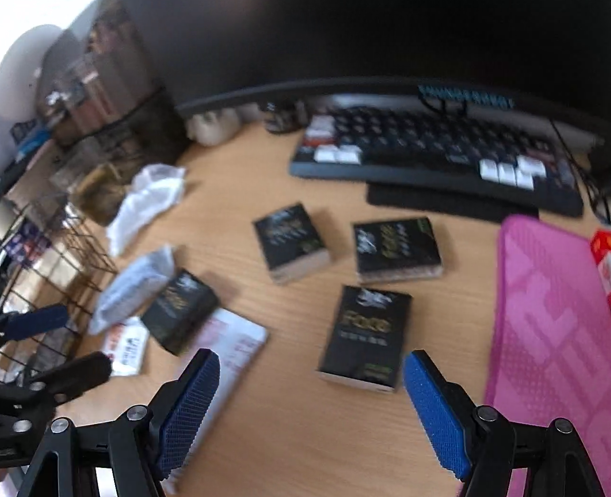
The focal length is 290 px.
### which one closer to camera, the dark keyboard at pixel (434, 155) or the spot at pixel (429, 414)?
The spot at pixel (429, 414) is the nearer one.

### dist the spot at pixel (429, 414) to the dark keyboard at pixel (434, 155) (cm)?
It's about 23.9 centimeters.

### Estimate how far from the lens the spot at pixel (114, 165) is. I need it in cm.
Somewhere near 35.9 centimeters.

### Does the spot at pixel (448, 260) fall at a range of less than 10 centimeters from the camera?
no

